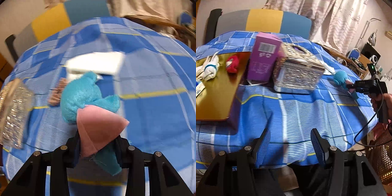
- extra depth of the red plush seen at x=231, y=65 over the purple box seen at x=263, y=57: 4.5 cm
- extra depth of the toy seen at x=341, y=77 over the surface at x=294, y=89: 10.9 cm
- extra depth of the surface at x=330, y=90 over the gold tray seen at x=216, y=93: 15.7 cm
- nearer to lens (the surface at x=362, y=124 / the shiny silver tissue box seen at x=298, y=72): The shiny silver tissue box seen at x=298, y=72
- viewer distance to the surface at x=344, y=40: 118.6 cm
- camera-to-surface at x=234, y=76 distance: 23.7 cm
